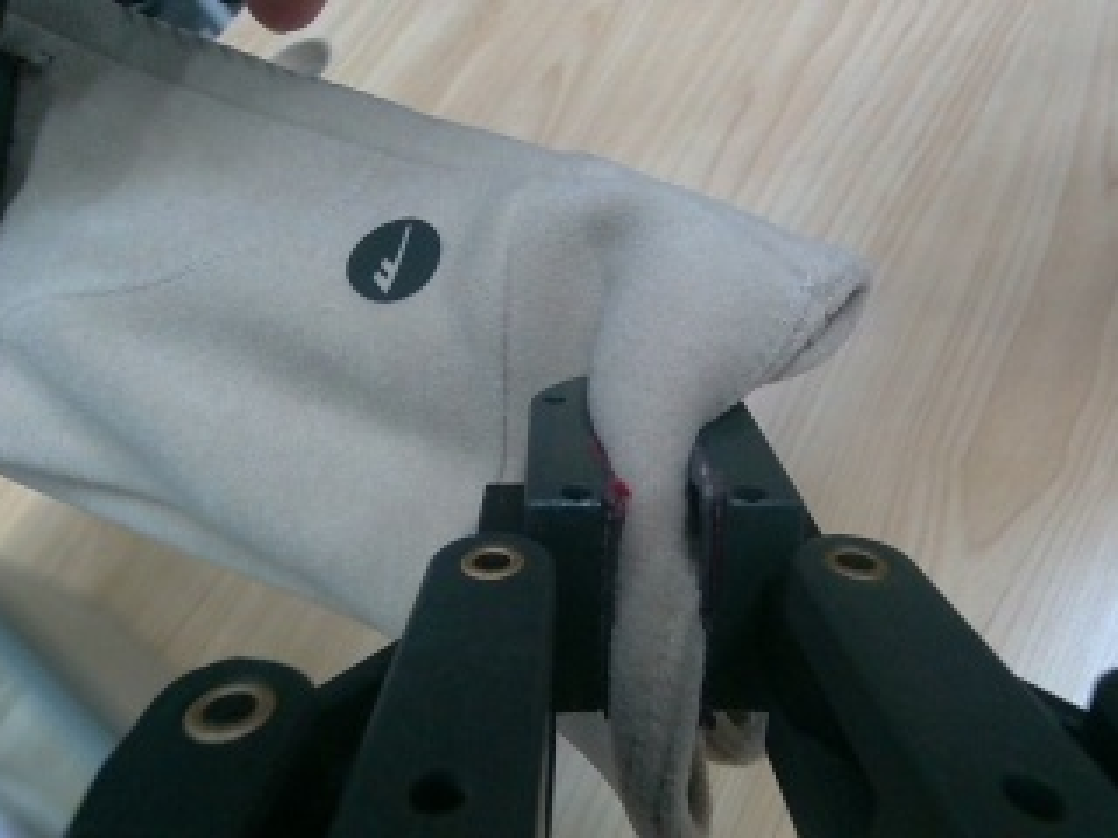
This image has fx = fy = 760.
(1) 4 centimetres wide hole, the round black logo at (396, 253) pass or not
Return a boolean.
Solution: true
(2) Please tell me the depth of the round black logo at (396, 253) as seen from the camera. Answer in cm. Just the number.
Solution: 13.8
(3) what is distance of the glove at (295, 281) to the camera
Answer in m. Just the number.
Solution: 0.140
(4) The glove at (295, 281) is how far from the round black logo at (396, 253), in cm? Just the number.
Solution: 2.0
